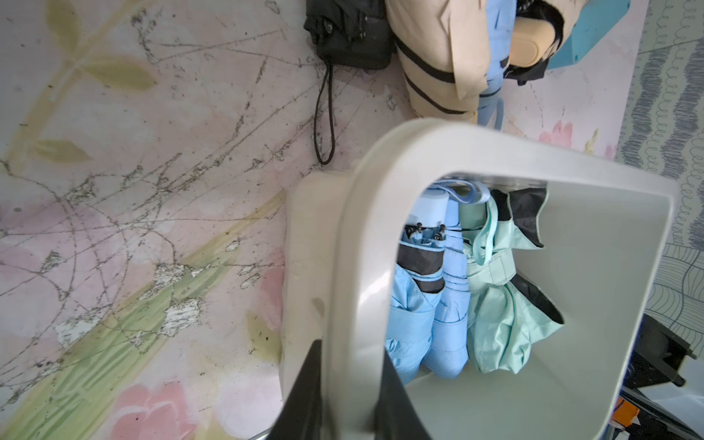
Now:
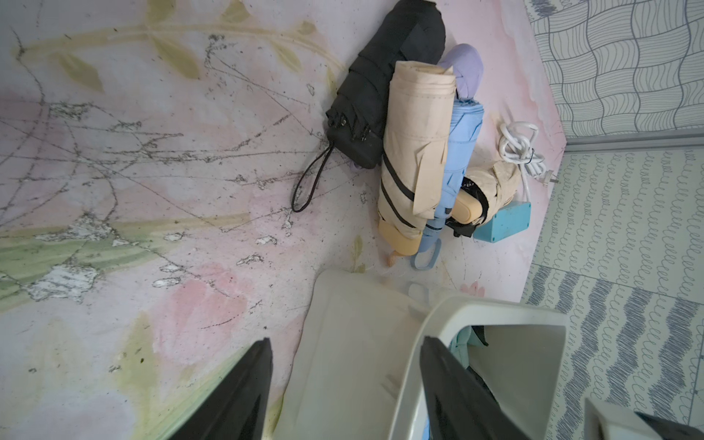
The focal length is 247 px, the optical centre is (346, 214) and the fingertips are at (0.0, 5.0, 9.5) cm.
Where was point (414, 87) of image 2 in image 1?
out of view
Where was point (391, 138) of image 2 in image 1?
[398, 11]
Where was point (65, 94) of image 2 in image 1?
[67, 180]
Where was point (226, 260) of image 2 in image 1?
[286, 241]
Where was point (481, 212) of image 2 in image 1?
[553, 35]
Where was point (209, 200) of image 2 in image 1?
[242, 199]
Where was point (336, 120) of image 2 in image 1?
[319, 31]
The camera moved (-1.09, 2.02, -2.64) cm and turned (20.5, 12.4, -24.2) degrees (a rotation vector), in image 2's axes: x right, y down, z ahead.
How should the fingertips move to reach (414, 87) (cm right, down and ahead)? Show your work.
Match in image 1: out of view, so can't triangulate
Depth ≈ 18.0 cm
Right of the camera ≈ 4.9 cm
Down from the camera ≈ -8.7 cm
Offset = (right, down, depth) − fingertips = (4.9, -8.7, 18.0) − (0.0, 5.0, 9.5) = (4.9, -13.7, 8.5) cm
Is that point where the fingertips would close? no
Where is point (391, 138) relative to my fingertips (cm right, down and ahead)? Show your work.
Match in image 1: (398, 11)
Lens distortion: small, but non-square pixels can throw off triangulation
Depth ≈ 21.3 cm
Right of the camera ≈ 3.9 cm
Down from the camera ≈ -6.2 cm
Offset = (right, down, depth) − fingertips = (3.9, -6.2, 21.3) − (0.0, 5.0, 9.5) = (3.9, -11.2, 11.8) cm
Is that point where the fingertips would close? no
